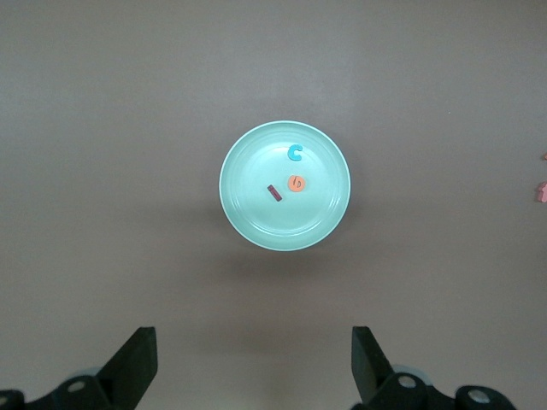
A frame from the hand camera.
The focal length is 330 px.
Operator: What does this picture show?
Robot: It shows a round, pale turquoise plate holding a few small colored pieces on a plain grayish surface, with black gripper parts at the bottom edge.
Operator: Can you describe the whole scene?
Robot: A light turquoise plate sits on a smooth gray-brown surface, with a blue curved piece, an orange rounded piece and a dark reddish stick-like piece on it. Two black gripper parts reach in from the bottom corners. Small pinkish or reddish items are partly visible at the right edge.
Operator: How long would a straight line from the spot at [449, 377] to the green plate seen at [248, 218] be (inches)?
Robot: 17.9 in
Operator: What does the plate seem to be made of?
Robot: It seems to be made of plastic.
